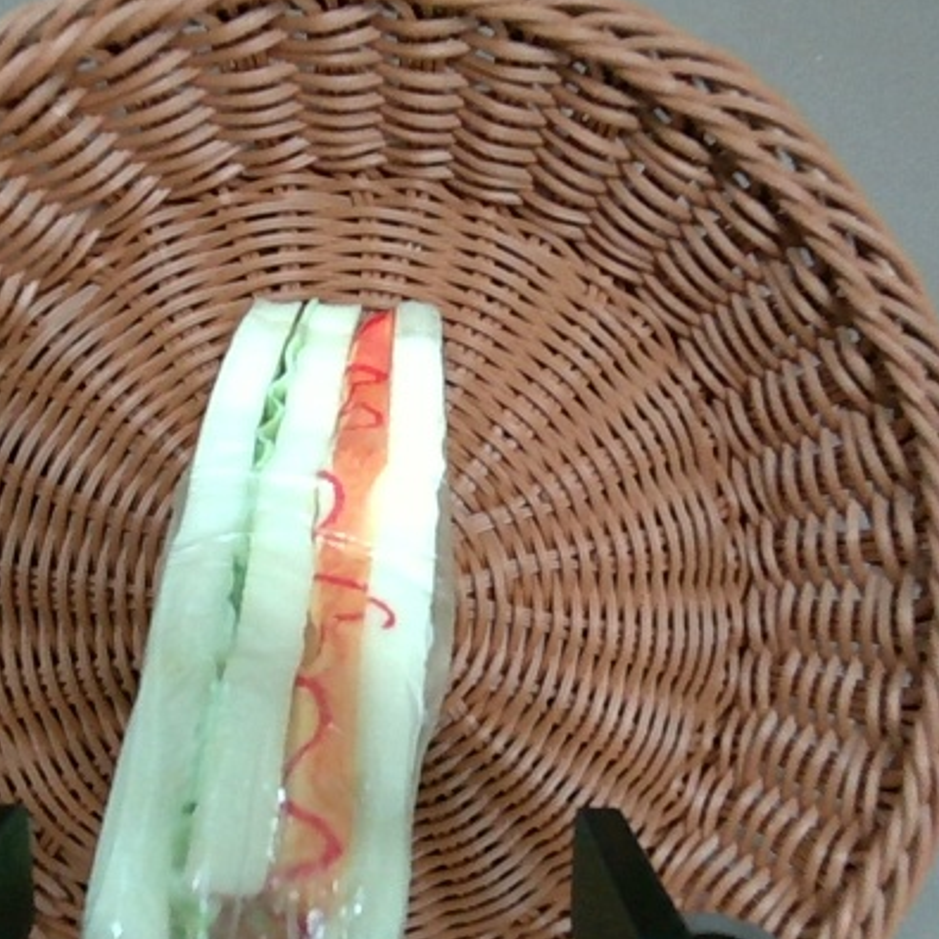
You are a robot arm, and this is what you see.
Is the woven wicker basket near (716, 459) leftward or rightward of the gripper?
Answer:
To line up with the woven wicker basket, the gripper must shift right.
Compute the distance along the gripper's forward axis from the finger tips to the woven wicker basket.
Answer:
Moving straight along its axis, the tool tip reaches the level of the woven wicker basket after 9.2 cm.
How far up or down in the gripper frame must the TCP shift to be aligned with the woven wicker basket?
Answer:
The TCP, moving up or down in the tool frame to center on the woven wicker basket, needs to go 5.5 cm up.
